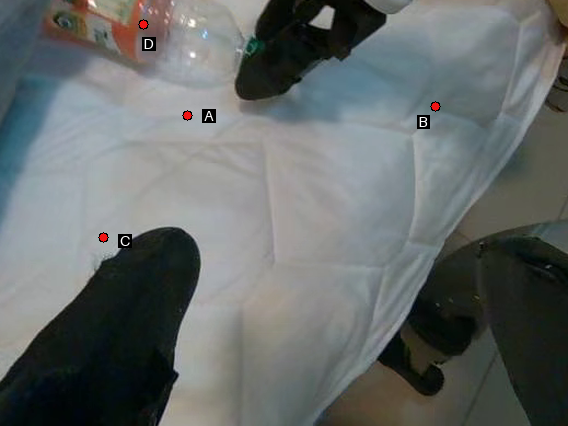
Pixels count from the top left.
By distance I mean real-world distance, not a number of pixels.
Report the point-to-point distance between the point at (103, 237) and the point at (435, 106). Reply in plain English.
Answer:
The direct distance between the point at (103, 237) and the point at (435, 106) works out to 24.5 cm.
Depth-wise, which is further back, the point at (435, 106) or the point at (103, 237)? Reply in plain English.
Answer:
As for the point at (435, 106) and the point at (103, 237), the farther away is the point at (435, 106).
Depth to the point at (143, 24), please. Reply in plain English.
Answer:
The point at (143, 24) appears at a camera distance of 28.4 cm.
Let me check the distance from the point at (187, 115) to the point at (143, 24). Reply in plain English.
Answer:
Between the point at (187, 115) and the point at (143, 24), the distance is 6.2 cm.
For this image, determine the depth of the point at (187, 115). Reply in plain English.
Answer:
The point at (187, 115) lies at roughly 29.1 cm from the camera.
